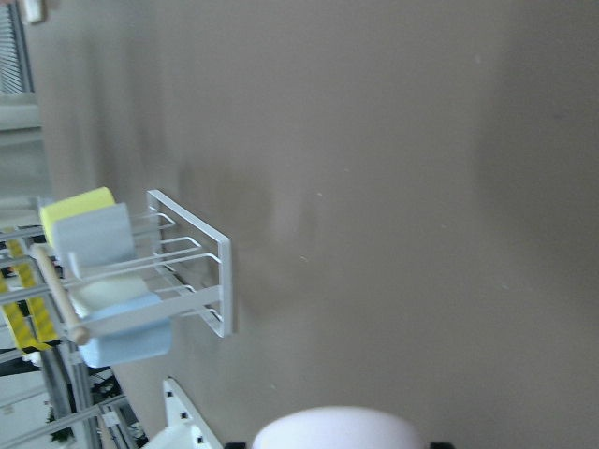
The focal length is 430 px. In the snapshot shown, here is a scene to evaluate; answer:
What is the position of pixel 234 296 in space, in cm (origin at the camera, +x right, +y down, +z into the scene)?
(-7.9, 8.9, 51.8)

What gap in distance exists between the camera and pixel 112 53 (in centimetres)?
71.3

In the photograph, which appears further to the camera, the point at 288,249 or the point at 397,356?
the point at 288,249

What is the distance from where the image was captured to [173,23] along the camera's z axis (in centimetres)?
51.3

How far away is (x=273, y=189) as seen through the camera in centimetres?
40.7

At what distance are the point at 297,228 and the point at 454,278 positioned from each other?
0.160 m

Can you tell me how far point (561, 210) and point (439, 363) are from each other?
0.428 feet

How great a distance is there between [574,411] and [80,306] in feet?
1.577

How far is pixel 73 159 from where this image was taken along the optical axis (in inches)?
44.85

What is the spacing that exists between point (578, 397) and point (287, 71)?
29.7cm

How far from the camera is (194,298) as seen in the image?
1.620ft

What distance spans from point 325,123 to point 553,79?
0.165 m

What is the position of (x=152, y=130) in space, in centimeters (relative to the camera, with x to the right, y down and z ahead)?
(-21.9, -13.6, 63.7)

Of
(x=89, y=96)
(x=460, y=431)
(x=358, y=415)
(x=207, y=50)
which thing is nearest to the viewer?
(x=358, y=415)

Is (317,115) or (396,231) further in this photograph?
(317,115)

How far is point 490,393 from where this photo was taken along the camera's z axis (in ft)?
0.853

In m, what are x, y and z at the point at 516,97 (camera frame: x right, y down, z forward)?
(0.108, -0.063, 0.217)

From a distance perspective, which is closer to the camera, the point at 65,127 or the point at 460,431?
the point at 460,431

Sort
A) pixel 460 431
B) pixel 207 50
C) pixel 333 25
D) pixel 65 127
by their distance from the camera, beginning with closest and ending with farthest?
pixel 460 431 < pixel 333 25 < pixel 207 50 < pixel 65 127

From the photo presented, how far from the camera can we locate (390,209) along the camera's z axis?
29.7 centimetres

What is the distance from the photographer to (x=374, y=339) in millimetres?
334

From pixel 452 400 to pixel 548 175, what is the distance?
0.160 meters

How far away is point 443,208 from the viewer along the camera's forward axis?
0.263 m
